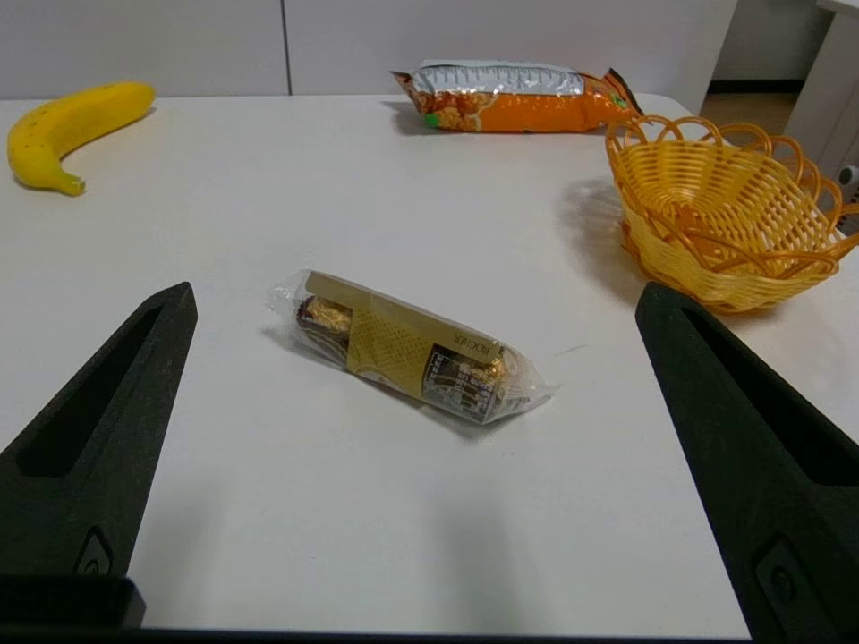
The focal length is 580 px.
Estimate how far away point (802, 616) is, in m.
0.07
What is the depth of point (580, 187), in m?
0.43
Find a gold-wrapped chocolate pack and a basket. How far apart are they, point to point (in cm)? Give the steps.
Gold-wrapped chocolate pack: at (405, 347), depth ≈ 24.8 cm
Basket: at (727, 210), depth ≈ 36.4 cm
Difference in the image plane ≈ 22.7 cm
Depth difference = 36.4 − 24.8 = 11.6 cm
Total distance = √(difference in the image plane² + depth difference²) = √(22.7² + 11.6²) = 25.5 cm
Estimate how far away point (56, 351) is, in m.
0.30
